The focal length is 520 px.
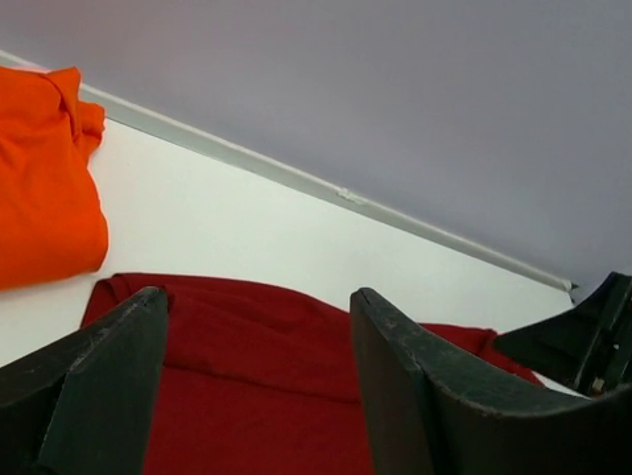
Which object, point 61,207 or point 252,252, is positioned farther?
point 252,252

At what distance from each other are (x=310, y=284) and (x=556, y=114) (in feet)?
1.130

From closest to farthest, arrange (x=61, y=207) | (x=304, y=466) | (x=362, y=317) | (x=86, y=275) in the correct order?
(x=362, y=317) < (x=61, y=207) < (x=86, y=275) < (x=304, y=466)

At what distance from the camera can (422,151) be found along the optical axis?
2.187 feet

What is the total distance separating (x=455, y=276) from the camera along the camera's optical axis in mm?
772

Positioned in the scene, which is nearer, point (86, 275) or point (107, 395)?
point (107, 395)

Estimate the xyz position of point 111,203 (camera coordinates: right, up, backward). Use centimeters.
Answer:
(-19.8, 3.2, -48.6)

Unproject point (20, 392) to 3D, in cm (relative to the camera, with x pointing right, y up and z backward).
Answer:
(-4.2, -2.2, -7.1)

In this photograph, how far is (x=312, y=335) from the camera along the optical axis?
1.775 feet

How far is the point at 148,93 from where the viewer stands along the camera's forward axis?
56.3 centimetres

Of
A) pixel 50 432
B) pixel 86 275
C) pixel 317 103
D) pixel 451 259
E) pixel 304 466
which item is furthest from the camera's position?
pixel 451 259

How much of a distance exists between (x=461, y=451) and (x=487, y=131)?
24.62 inches

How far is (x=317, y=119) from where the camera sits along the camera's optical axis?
611 mm

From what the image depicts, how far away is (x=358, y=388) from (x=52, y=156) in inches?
14.66

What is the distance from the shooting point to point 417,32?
1.660 ft

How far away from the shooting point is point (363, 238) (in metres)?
0.687

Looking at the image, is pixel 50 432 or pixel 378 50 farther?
pixel 378 50

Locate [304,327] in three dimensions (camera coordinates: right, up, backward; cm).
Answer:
(-1.3, -9.4, -53.9)

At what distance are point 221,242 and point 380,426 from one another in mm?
453

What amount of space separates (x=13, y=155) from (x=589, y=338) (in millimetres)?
483

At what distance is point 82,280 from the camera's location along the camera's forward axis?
433 millimetres

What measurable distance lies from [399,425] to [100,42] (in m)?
0.525

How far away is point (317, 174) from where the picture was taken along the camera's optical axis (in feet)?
2.284
